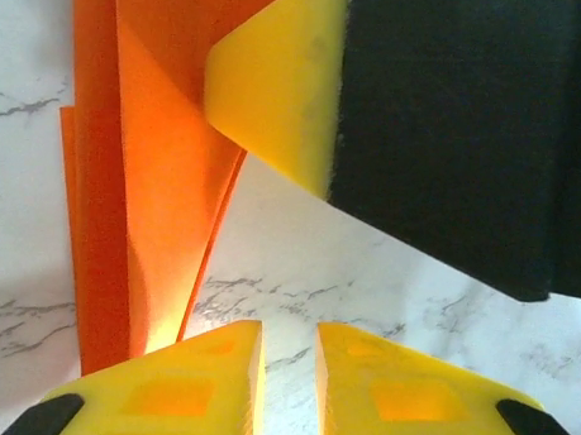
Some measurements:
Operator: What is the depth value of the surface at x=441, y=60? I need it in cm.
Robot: 6.7 centimetres
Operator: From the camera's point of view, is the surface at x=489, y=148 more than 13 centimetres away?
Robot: no
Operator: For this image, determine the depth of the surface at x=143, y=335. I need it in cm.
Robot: 10.5 centimetres
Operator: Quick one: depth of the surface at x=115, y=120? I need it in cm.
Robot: 9.2 centimetres
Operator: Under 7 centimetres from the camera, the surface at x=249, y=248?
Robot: no
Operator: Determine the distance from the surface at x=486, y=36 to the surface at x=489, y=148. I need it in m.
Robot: 0.015 metres
